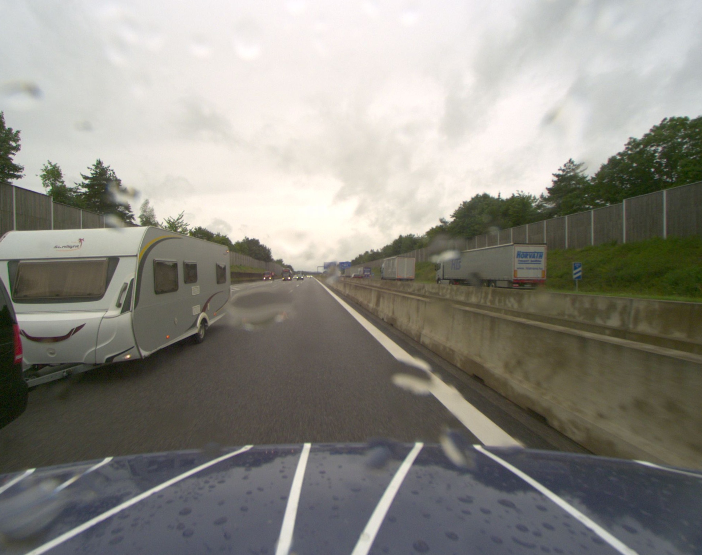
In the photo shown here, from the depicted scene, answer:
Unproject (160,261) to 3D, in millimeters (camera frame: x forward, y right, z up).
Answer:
(5265, -3291, 272)

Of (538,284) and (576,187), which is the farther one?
(576,187)

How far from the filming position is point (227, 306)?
9731mm

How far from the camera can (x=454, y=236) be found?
7899cm

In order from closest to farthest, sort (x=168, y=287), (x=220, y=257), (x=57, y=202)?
(x=168, y=287)
(x=220, y=257)
(x=57, y=202)

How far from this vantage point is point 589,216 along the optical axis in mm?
44656

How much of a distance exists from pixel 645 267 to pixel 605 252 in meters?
6.93

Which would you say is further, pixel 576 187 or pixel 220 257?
pixel 576 187

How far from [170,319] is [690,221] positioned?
43.8 m

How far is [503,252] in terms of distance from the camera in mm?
29018

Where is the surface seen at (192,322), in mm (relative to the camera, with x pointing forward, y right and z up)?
(6739, -3477, -973)

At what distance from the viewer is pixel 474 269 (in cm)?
3380

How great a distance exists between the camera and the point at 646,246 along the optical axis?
116 feet

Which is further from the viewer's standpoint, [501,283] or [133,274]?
[501,283]

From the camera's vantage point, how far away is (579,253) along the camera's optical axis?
43.5 metres

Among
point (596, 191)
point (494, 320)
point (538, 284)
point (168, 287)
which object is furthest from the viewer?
point (596, 191)

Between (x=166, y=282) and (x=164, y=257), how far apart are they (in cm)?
51

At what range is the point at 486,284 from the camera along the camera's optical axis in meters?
31.6

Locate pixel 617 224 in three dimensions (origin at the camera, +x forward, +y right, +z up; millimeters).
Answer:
(40976, 28777, 5776)

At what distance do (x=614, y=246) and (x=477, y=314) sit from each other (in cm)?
3708

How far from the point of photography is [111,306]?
4.46 m

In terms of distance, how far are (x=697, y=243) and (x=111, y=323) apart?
41.9 metres

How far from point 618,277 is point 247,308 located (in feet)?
109
